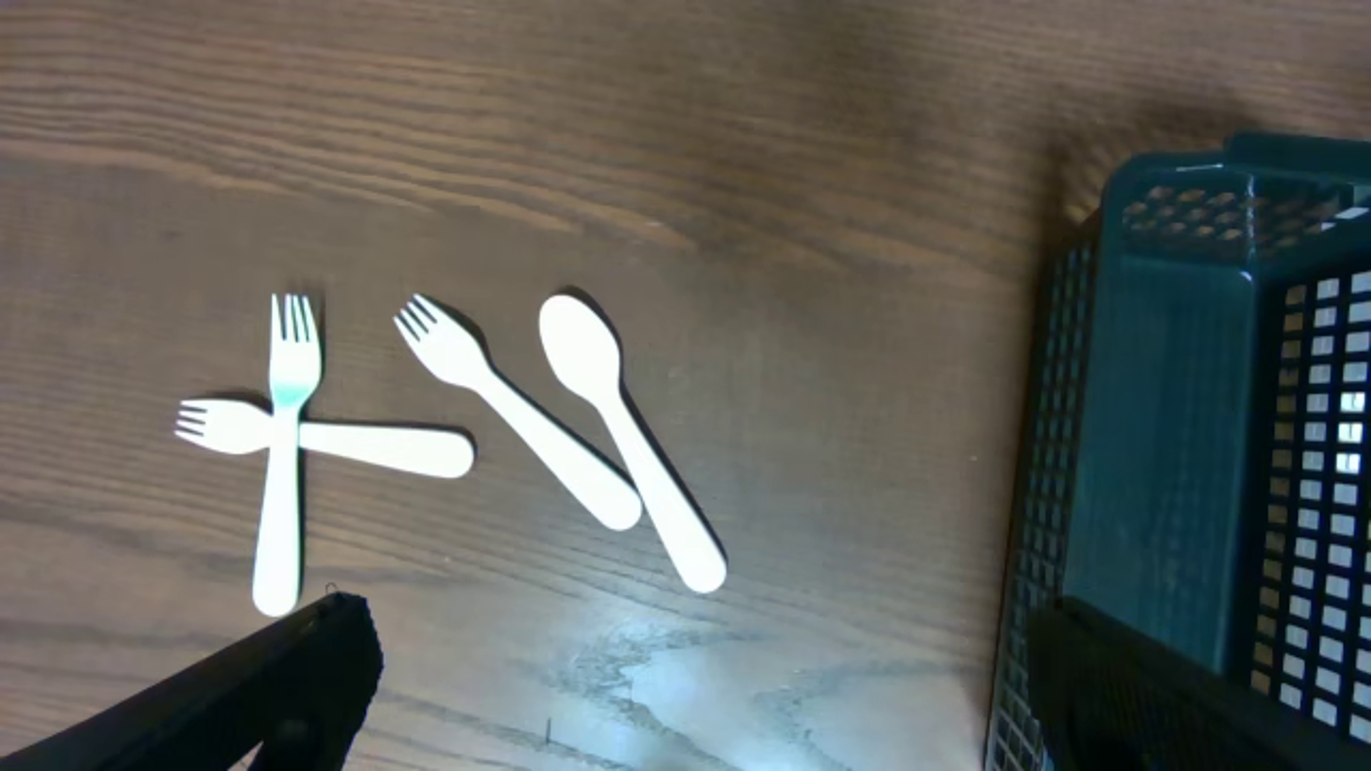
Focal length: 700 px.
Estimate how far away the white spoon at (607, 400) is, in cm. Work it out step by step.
Actual size ≈ 16.3 cm
Edges: (555, 295), (703, 592)
Size in the image = √((703 − 555)² + (592 − 295)²) = 332 px
Depth = focal length × actual size ÷ size in the image = 700 × 16.3 ÷ 332 = 34.4 cm
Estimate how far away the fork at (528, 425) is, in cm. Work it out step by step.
Actual size ≈ 15.9 cm
Edges: (405, 309), (632, 523)
Size in the image = √((632 − 405)² + (523 − 309)²) = 312 px
Depth = focal length × actual size ÷ size in the image = 700 × 15.9 ÷ 312 = 35.7 cm
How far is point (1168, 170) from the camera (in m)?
0.25
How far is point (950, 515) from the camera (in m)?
0.34
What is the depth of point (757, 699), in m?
0.34
